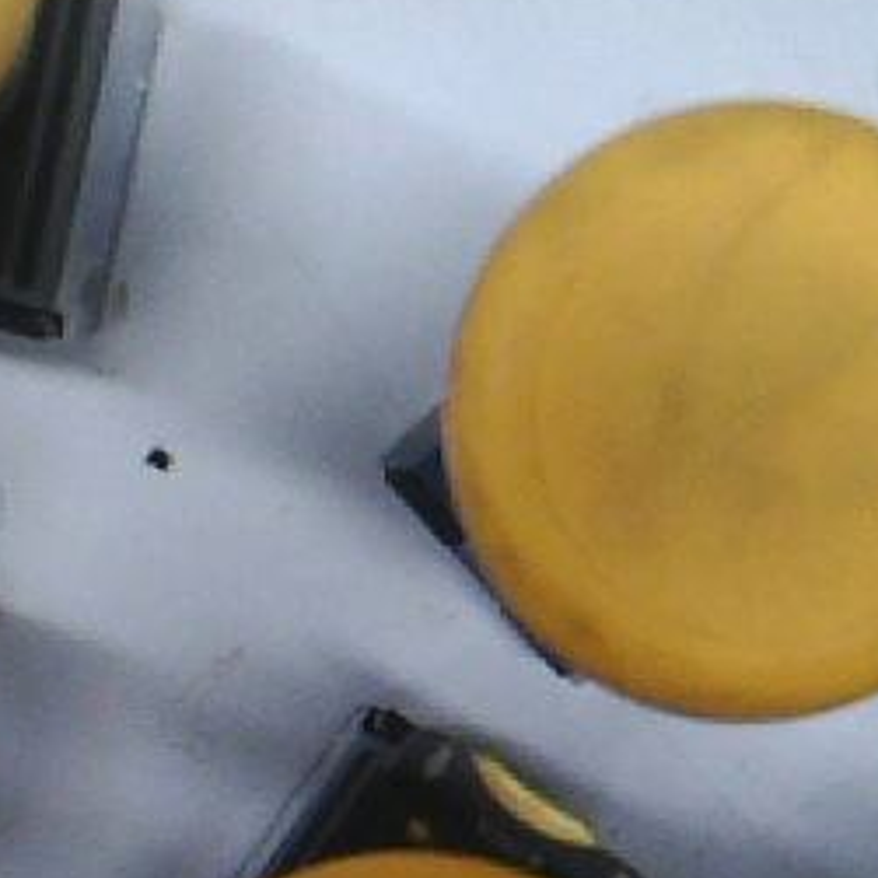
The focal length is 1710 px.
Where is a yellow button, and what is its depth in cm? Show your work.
Position in the image: (753, 407)
Edge pixels: (753, 106), (753, 715)
Apparent size = 715 - 106 = 609 px
Real size: about 3.7 cm
Depth = focal length * real size / apparent size = 1710 * 3.7 / 609 = 10.4 cm
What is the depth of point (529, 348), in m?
0.104
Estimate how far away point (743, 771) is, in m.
0.183
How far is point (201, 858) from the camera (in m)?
0.180
